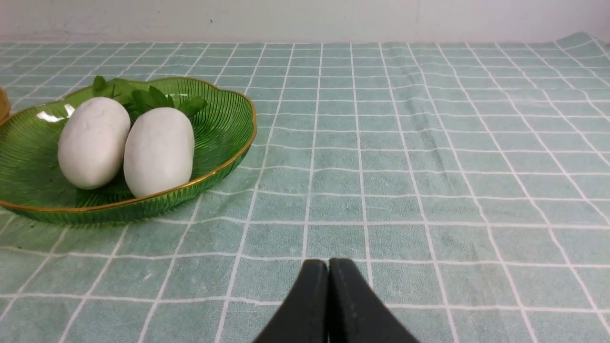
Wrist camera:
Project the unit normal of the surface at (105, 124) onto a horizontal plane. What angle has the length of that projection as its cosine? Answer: ~60°.
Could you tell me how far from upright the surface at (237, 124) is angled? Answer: ~44°.
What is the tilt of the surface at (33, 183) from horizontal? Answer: ~19°.
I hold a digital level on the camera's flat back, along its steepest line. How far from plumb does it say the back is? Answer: ~34°.
